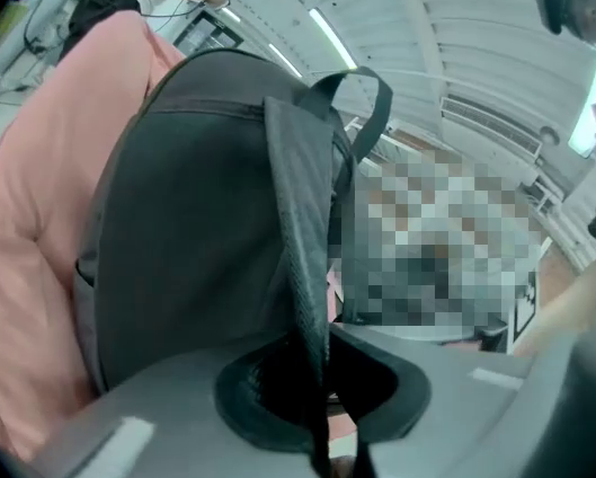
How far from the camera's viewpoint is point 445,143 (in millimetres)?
1781

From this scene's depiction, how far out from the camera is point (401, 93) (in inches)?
80.52

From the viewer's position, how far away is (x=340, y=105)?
3887 millimetres

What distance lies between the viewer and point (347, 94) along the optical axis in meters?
3.497

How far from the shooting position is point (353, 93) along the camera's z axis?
3.243m

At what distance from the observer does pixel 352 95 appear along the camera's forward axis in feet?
11.101
